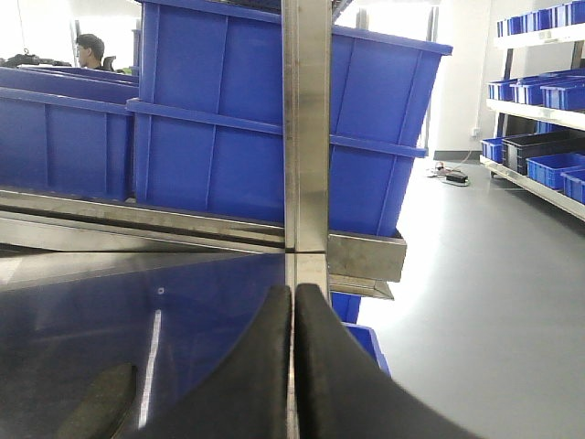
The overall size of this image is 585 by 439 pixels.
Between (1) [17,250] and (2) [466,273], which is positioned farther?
(2) [466,273]

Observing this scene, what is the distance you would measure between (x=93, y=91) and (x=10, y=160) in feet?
0.791

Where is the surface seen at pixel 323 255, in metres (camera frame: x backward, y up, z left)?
(-0.655, -0.073, -0.045)

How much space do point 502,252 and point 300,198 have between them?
250.4 cm

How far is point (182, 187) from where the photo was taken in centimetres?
74.0

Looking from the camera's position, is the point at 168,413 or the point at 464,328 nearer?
the point at 168,413

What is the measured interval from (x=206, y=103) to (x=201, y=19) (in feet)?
0.393

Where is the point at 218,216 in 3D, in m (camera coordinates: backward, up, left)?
(-0.714, -0.017, 0.117)

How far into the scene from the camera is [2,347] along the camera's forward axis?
0.431m

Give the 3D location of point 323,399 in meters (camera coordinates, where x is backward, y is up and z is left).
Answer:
(-0.069, -0.030, -0.005)

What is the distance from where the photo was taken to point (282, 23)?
579mm

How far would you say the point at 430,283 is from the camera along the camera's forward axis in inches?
95.13

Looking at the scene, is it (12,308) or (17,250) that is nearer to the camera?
(12,308)

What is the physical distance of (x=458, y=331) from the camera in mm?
1994

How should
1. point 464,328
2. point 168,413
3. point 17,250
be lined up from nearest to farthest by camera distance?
point 168,413 < point 17,250 < point 464,328

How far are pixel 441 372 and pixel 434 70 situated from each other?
140.0 centimetres

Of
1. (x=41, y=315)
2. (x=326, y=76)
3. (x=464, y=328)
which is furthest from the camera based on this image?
(x=464, y=328)

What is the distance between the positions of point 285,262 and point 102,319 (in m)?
0.245

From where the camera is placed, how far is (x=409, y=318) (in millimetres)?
2092

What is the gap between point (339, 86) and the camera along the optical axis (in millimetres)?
681

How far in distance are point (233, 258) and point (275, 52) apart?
0.309 meters

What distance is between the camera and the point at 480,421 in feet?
4.929

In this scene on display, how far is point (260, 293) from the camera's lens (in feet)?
1.774
